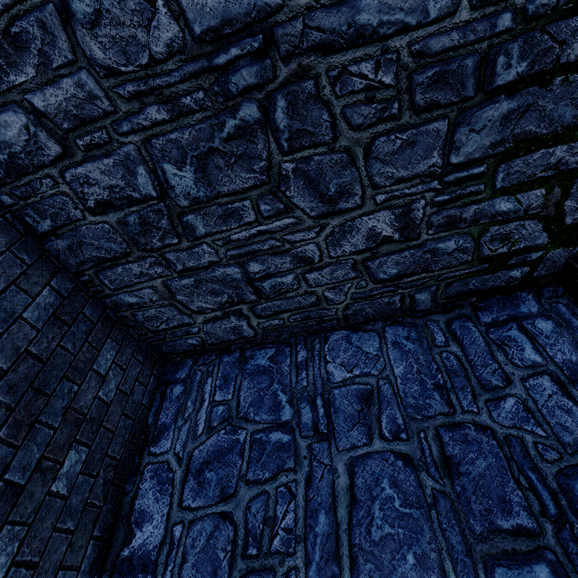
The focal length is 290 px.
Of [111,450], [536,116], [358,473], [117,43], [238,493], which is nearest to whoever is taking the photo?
[117,43]

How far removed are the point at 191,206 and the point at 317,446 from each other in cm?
228

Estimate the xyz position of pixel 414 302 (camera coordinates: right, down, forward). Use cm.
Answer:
(133, 15, 308)

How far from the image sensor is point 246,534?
2.22 m

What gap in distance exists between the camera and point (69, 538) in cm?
220

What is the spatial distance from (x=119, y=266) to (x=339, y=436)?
2513 millimetres

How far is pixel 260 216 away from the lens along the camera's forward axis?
236 cm

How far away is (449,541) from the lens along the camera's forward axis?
188cm

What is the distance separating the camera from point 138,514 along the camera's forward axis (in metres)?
2.55

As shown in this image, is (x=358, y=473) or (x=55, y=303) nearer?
(x=358, y=473)

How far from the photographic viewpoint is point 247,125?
1915 mm

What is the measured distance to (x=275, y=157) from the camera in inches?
80.8

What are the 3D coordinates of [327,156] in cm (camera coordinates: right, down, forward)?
(27, -94, 205)

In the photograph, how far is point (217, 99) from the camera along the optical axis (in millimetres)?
1812

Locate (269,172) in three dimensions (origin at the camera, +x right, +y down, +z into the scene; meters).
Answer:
(-0.14, -0.85, 2.12)

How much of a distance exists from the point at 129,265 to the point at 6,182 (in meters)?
1.00

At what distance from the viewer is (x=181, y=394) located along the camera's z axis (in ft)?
11.0

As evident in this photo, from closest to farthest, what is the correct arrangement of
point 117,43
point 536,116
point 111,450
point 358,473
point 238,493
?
1. point 117,43
2. point 536,116
3. point 358,473
4. point 238,493
5. point 111,450

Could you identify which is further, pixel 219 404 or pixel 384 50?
pixel 219 404

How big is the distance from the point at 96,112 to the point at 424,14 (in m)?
2.02

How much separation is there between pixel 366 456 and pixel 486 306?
195 cm

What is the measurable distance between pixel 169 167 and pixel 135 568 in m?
3.10
